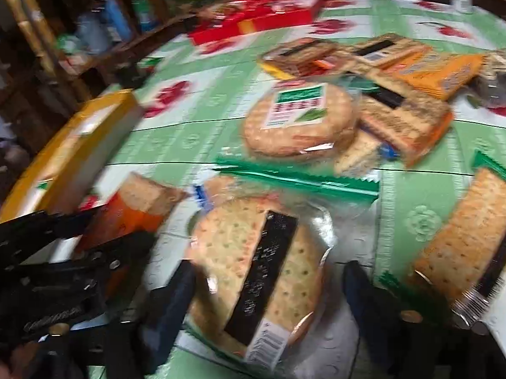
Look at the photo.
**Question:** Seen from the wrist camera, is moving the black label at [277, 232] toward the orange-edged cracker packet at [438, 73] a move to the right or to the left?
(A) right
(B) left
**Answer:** A

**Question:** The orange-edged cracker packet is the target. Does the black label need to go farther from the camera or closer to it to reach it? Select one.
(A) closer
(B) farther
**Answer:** B

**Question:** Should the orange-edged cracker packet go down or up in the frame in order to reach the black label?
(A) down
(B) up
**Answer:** A

